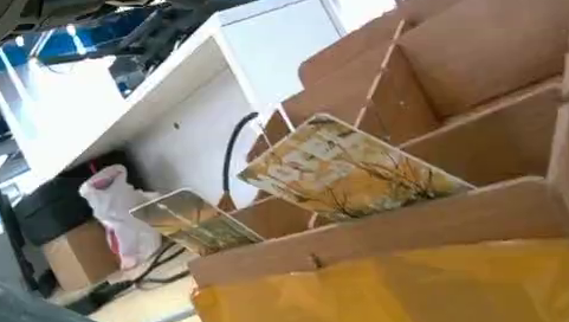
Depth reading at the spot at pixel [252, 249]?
Roughly 23.0 centimetres
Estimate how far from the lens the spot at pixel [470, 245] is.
Roughly 15.5 centimetres
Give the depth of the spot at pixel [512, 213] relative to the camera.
Roughly 14.1 centimetres
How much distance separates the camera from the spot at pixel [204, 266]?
Roughly 26.2 centimetres
